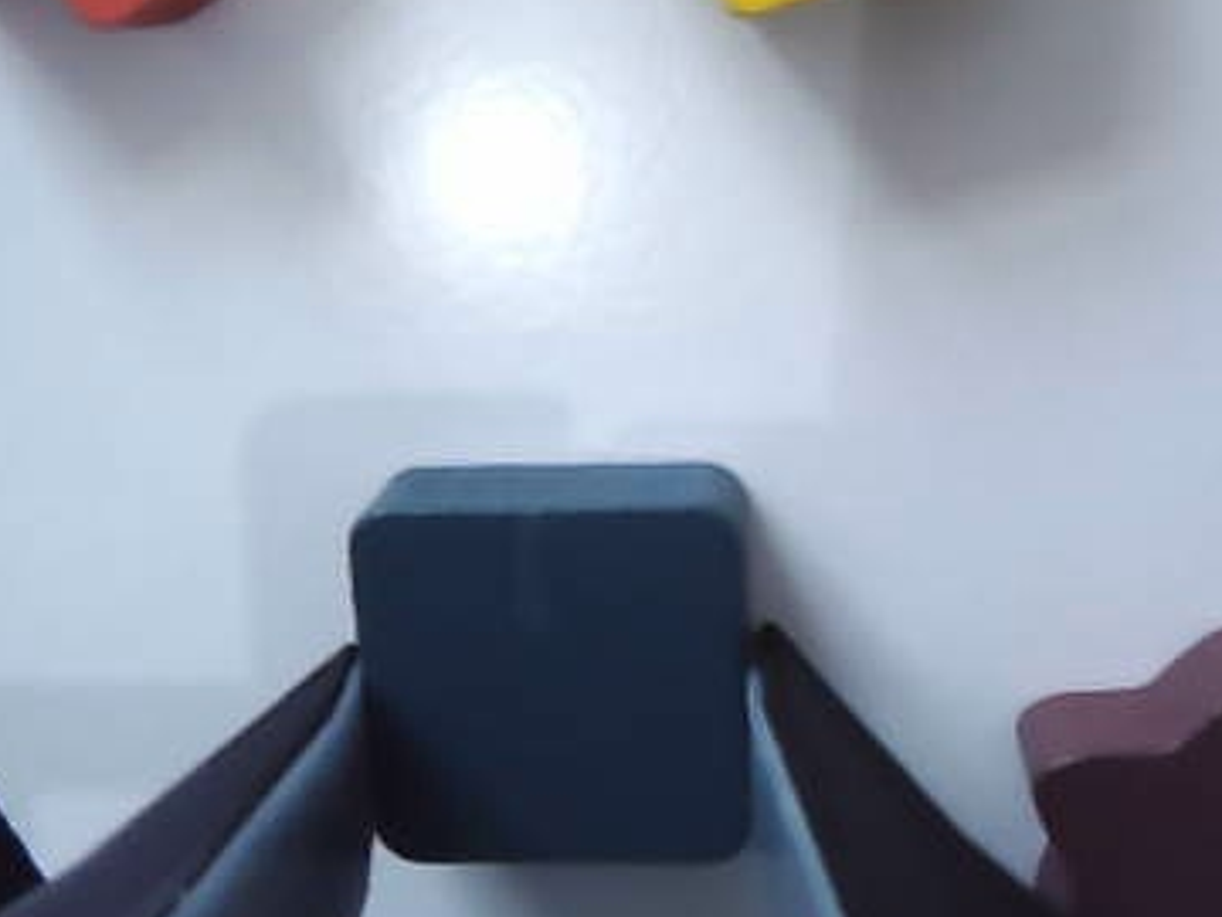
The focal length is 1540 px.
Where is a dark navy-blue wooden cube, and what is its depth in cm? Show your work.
Pixel: (551, 609)
Endpoints: (364, 663), (745, 663)
Size in the image = 745 - 364 = 381 px
Actual size ≈ 2.8 cm
Distance = focal length × actual size / size in the image = 1540 × 2.8 / 381 = 11.3 cm
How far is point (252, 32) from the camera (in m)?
0.13
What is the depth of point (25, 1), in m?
0.14
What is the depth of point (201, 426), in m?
0.14
